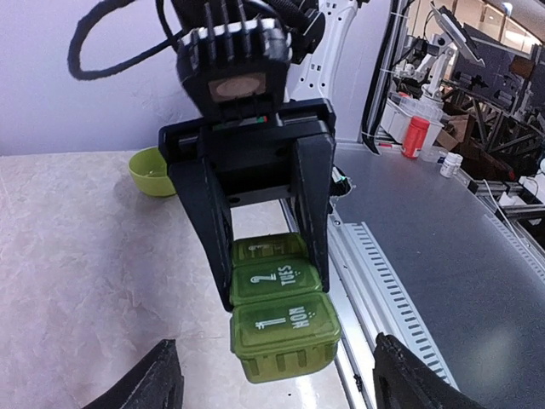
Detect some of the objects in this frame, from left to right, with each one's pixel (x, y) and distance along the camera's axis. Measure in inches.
- green bowl: [147, 169]; 19.3 in
- red bottle: [415, 135]; 28.2 in
- small white bottle: [448, 167]; 27.0 in

